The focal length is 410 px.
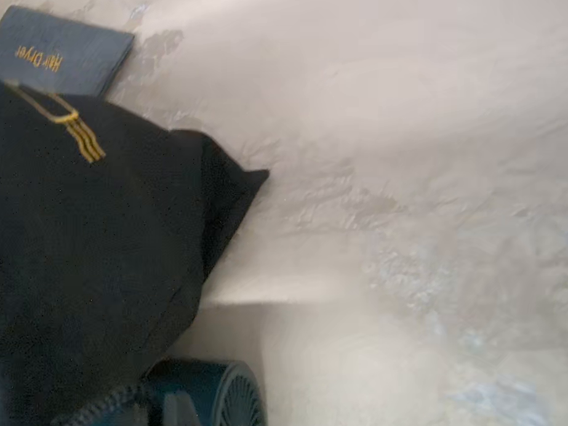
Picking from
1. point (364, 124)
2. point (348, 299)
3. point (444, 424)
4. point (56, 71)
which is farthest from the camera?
point (56, 71)

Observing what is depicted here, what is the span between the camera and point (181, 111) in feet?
0.997

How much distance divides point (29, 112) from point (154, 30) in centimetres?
23.6

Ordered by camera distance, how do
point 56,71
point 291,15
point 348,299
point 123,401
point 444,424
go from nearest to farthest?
point 123,401 → point 444,424 → point 348,299 → point 291,15 → point 56,71

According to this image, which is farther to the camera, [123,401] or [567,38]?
[567,38]

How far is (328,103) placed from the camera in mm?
277

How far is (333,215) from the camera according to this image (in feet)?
0.842

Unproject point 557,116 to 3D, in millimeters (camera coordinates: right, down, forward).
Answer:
(124, -45, 246)

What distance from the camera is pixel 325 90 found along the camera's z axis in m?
0.280

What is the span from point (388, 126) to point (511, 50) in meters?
0.067

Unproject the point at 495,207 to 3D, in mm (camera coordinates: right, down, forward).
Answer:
(95, -4, 241)

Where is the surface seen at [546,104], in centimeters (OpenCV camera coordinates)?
(12.1, -5.1, 24.9)

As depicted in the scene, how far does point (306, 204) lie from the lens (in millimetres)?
262

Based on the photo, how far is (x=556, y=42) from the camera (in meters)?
0.257

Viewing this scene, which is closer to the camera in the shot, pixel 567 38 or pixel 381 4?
pixel 567 38

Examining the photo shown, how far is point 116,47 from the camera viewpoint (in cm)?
33.2

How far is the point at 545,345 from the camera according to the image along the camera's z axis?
0.221 meters

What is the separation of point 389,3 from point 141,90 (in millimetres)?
183

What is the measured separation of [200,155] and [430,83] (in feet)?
0.438

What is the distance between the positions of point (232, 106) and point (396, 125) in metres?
0.103

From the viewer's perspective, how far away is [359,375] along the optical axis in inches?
9.09

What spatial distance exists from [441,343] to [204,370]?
0.112 metres

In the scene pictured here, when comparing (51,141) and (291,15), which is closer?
(51,141)
